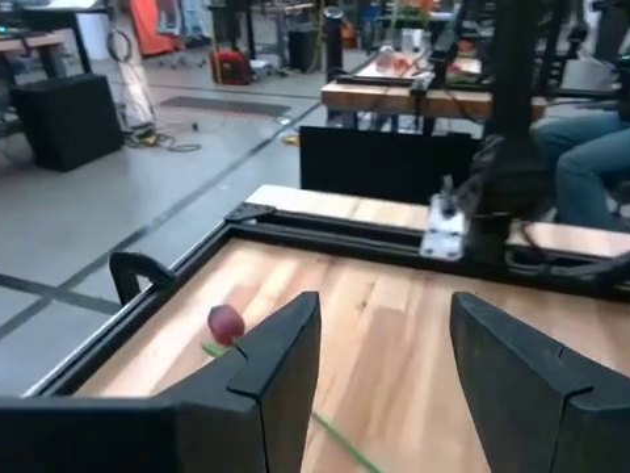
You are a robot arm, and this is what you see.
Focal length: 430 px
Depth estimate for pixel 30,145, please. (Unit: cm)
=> 327.8 cm
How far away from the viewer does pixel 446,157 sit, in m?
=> 1.363 m
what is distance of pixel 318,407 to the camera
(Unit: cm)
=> 38.8 cm
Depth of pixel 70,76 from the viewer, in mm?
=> 3303 mm
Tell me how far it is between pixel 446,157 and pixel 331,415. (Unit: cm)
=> 114.8 cm
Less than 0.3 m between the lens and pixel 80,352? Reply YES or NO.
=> NO
